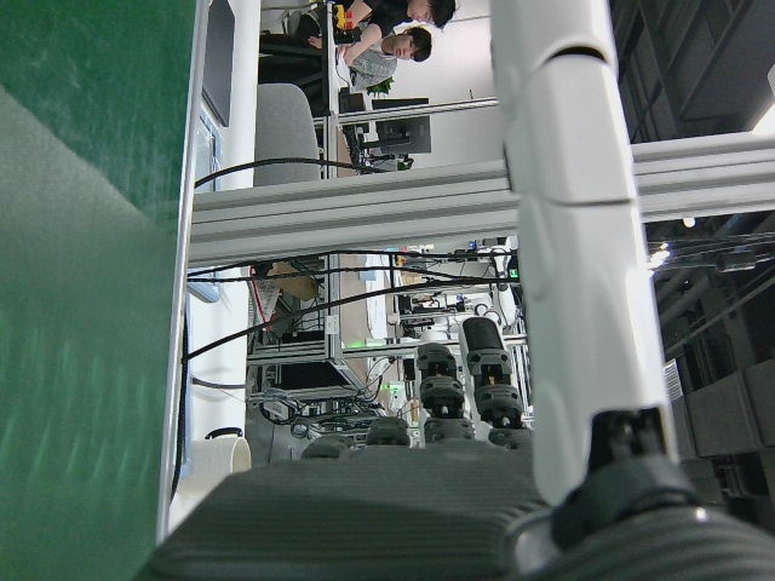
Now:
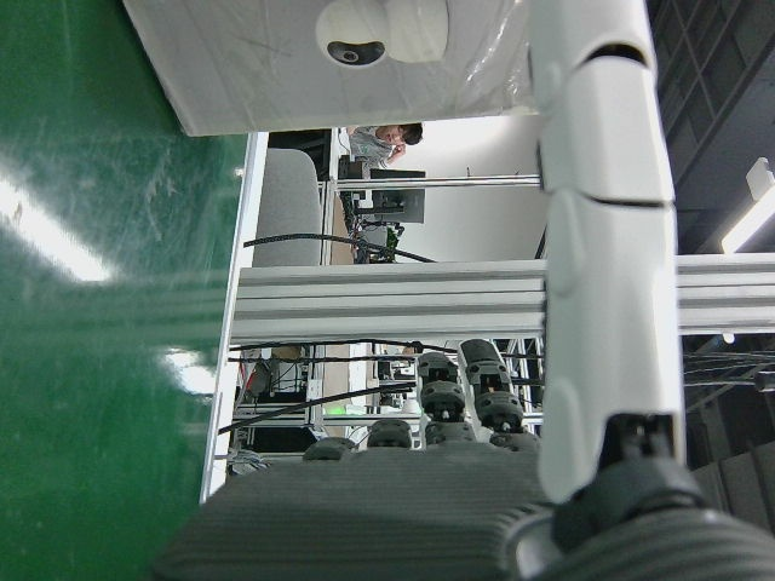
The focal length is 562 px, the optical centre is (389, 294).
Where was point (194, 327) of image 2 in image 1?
[141, 232]
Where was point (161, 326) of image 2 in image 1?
[99, 226]
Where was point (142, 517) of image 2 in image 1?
[98, 393]
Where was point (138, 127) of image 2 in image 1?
[48, 37]
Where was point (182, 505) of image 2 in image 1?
[145, 390]
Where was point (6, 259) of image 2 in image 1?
out of view
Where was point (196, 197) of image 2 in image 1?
[130, 109]
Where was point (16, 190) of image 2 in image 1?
out of view
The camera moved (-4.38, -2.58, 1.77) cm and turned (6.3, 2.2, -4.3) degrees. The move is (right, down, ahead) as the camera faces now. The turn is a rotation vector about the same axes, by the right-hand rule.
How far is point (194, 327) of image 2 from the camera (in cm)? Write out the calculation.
Same point in image 1: (141, 232)
Lens distortion: small
Without the rotation = (141, 232) rotated by (-6.3, -2.2, 4.3) degrees = (120, 274)
Shift in x = 120 - 194 = -74 px
Pixels from centre = 120 - 389 = -269 px
Depth = (focal length * move right - pixels from centre * move ahead) / shift = (562 * (-4.38) - (-269) * 1.77) / (-74) = (-2461.56 - (-476.13)) / (-74) = -1985.43 / (-74) = 26.8 cm
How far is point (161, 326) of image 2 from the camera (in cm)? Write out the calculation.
Same point in image 1: (99, 226)
Lens distortion: small
Without the rotation = (99, 226) rotated by (-6.3, -2.2, 4.3) degrees = (78, 265)
Shift in x = 78 - 161 = -83 px
Pixels from centre = 78 - 389 = -311 px
Depth = (focal length * move right - pixels from centre * move ahead) / shift = (562 * (-4.38) - (-311) * 1.77) / (-83) = (-2461.56 - (-550.47)) / (-83) = -1911.09 / (-83) = 23.0 cm
